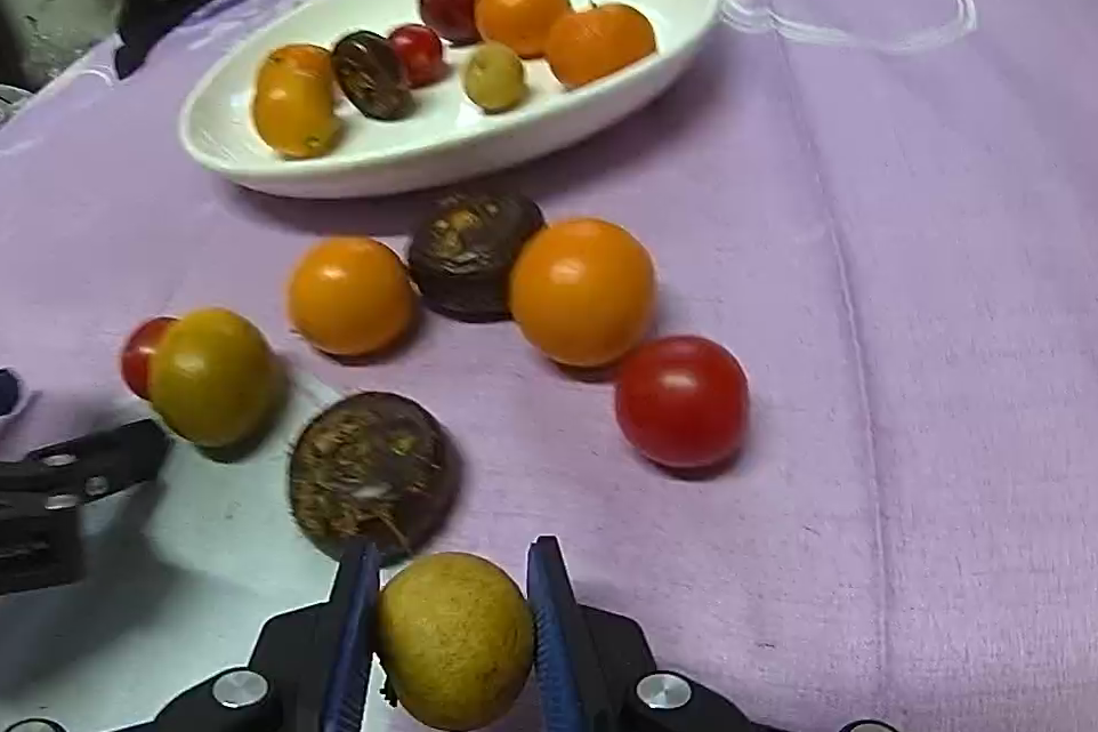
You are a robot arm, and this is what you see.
Side to side, the width of the orange at (579, 289) is about 4 cm.
The actual distance between the red tomato at (680, 392) and the white plate at (446, 139) is close to 11 cm.
In camera coordinates, the red tomato at (680, 392) has a depth of 14 cm.
